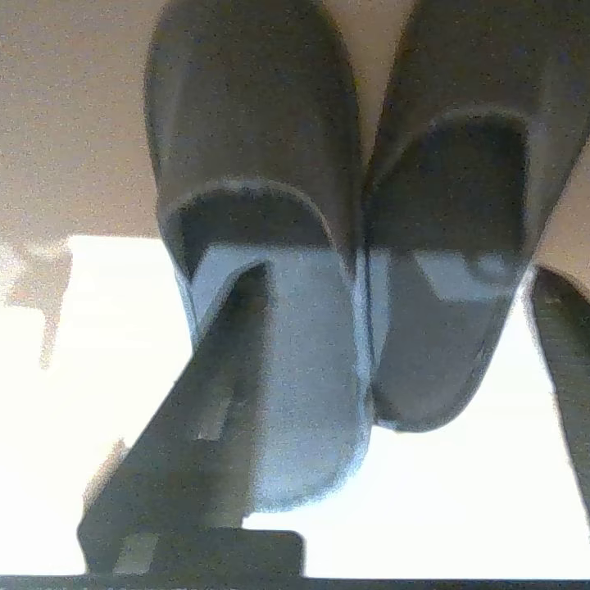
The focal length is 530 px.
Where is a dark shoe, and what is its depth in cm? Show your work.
Position in the image: (505, 60)
Opposite edges: (370, 175), (544, 226)
Apparent size = √((544 - 370)² + (226 - 175)²) = 181 px
Actual size ≈ 9.5 cm
Distance = focal length · actual size / apparent size = 530 · 9.5 / 181 = 27.8 cm
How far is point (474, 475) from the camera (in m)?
0.28
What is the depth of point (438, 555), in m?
0.28
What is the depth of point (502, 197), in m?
0.27
